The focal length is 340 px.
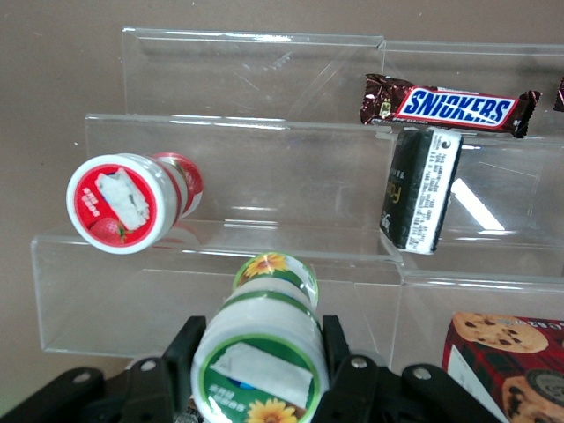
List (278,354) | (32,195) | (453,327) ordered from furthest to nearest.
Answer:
(32,195) > (453,327) > (278,354)

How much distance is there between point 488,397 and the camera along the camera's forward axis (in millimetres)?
158

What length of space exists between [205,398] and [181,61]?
30.3 centimetres

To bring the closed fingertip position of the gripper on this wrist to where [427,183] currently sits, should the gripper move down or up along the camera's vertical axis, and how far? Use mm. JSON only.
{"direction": "up", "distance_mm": 70}

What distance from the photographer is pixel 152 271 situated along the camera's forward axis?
0.252 metres

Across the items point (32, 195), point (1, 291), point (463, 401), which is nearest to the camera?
point (463, 401)

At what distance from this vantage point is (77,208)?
18.1 centimetres

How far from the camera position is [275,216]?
1.155ft

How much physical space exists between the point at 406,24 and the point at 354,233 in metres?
0.203

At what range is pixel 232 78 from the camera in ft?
1.076

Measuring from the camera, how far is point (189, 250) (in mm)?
252

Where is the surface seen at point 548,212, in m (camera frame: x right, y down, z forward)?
(0.260, 0.001, 0.333)

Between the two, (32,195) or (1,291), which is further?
(1,291)

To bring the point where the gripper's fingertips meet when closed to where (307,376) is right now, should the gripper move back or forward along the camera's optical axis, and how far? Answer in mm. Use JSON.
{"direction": "back", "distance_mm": 31}

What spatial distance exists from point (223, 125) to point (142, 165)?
17.0 centimetres

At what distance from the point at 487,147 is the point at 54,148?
434 mm

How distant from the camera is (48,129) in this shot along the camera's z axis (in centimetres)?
34.5

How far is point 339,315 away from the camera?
23.0 centimetres

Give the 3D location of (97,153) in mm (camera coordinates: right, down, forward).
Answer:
(-194, -60, 346)

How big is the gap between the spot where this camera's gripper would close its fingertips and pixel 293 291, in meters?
0.021

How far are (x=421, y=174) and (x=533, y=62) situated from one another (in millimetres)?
224

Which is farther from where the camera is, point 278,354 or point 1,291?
point 1,291

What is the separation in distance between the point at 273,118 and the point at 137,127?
13.7cm

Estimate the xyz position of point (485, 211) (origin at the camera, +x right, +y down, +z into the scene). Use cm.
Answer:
(19.9, 0.0, 33.6)

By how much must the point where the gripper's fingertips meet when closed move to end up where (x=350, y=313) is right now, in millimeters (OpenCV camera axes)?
(53, 15, 74)

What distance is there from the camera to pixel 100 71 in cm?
33.2
